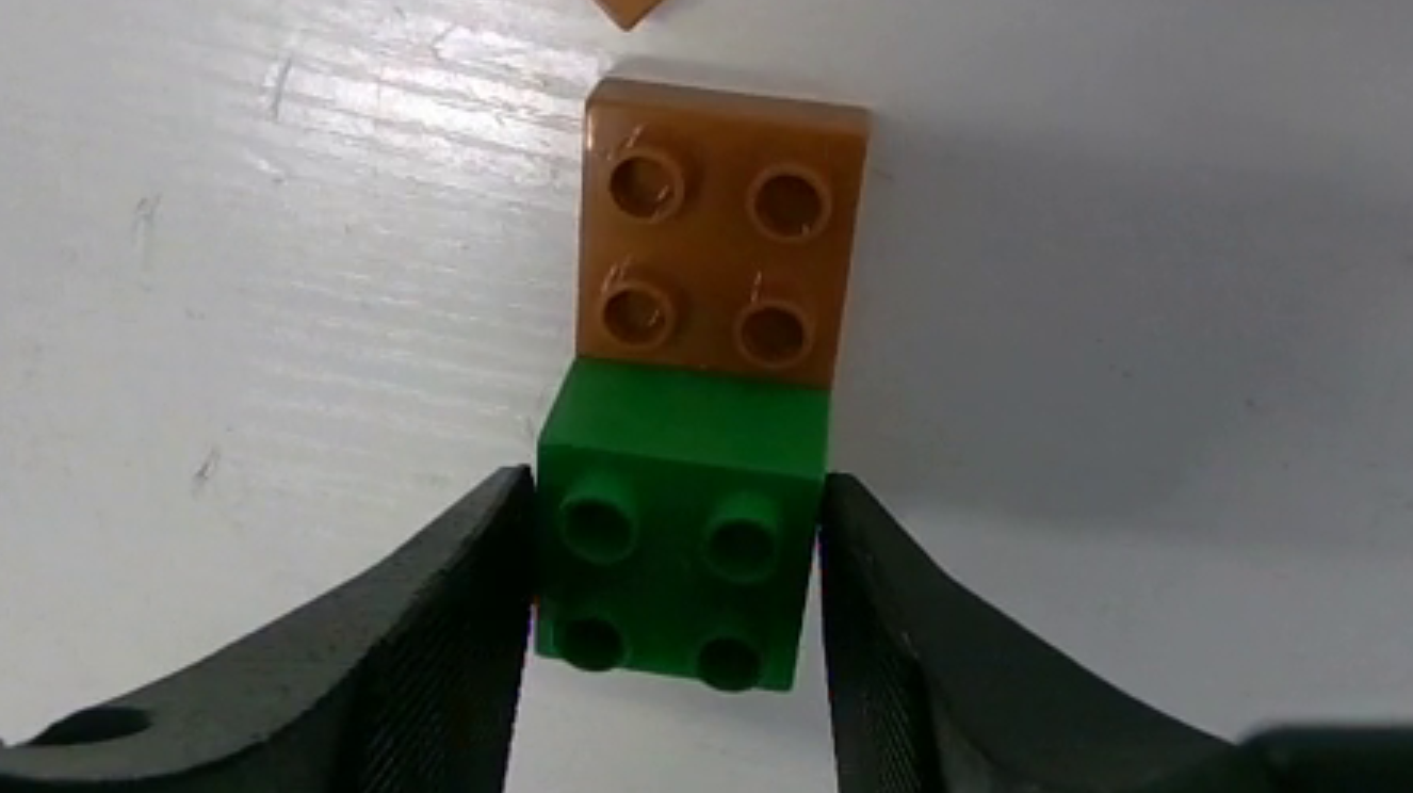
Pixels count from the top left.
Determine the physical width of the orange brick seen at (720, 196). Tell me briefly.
3 cm, roughly.
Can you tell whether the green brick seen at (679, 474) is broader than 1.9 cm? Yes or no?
Yes
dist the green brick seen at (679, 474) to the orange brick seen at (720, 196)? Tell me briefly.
~3 cm
